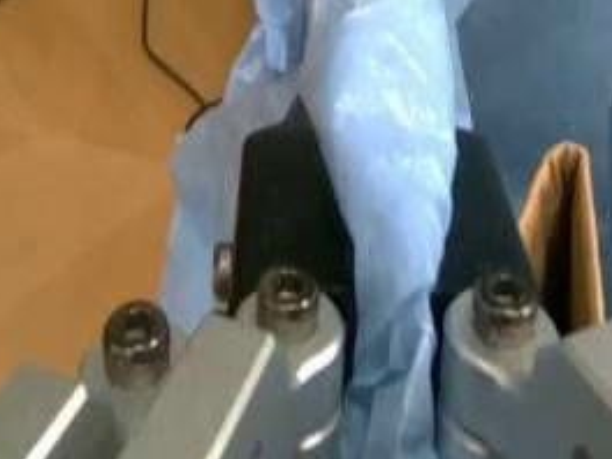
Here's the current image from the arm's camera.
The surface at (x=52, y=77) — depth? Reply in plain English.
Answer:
The surface at (x=52, y=77) lies at roughly 102.0 cm from the camera.
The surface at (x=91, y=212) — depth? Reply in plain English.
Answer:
The surface at (x=91, y=212) lies at roughly 96.6 cm from the camera.
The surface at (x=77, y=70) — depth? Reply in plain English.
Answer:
The surface at (x=77, y=70) lies at roughly 103.7 cm from the camera.
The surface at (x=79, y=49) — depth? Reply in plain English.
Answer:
The surface at (x=79, y=49) lies at roughly 105.2 cm from the camera.
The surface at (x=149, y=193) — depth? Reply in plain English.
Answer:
The surface at (x=149, y=193) lies at roughly 100.3 cm from the camera.
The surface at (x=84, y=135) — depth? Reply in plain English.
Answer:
The surface at (x=84, y=135) lies at roughly 100.4 cm from the camera.
